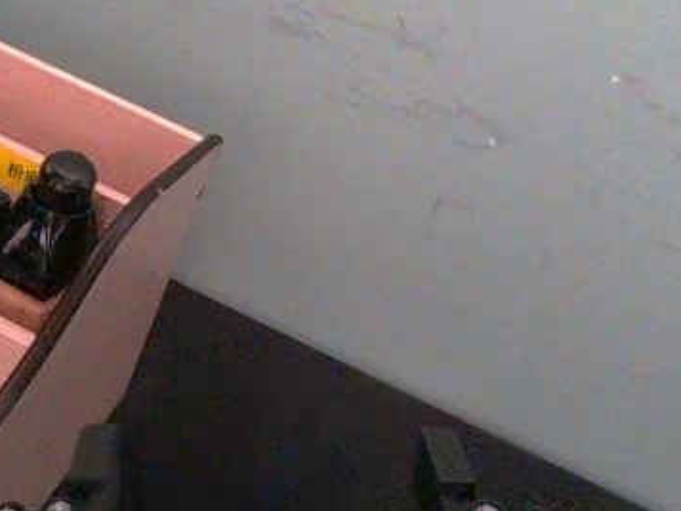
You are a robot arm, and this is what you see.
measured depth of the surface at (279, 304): 0.45 m
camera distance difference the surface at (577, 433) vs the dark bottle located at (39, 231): 0.25 m
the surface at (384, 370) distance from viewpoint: 0.46 m
